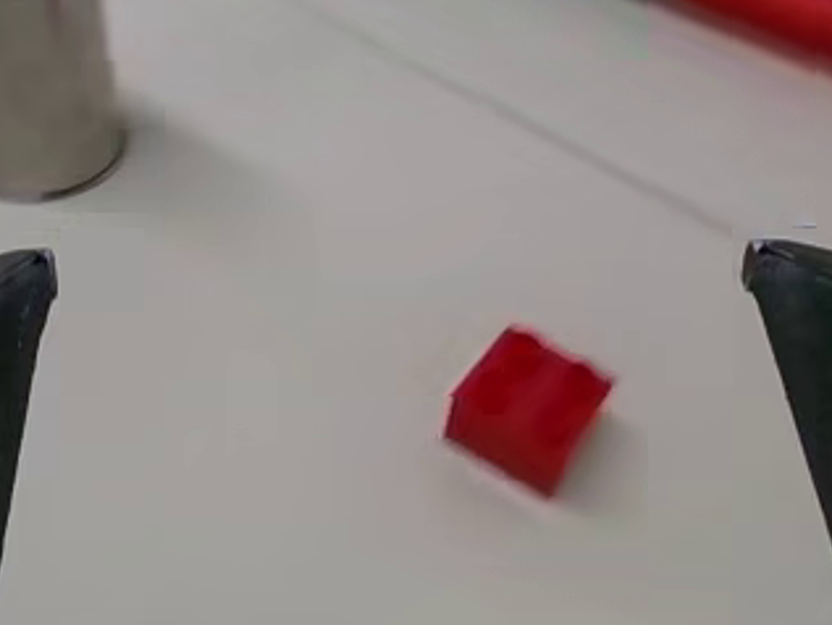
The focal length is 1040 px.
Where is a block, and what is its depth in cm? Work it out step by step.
Position in the image: (528, 405)
Opposite edges: (468, 373), (584, 439)
Span in the image = sqrt((584 - 468)^2 + (439 - 373)^2) = 133 px
True span: about 3.1 cm
Distance = focal length * true span / span in the image = 1040 * 3.1 / 133 = 24.2 cm
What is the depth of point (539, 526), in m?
0.247
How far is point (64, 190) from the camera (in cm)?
32.4
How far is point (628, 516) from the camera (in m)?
0.251
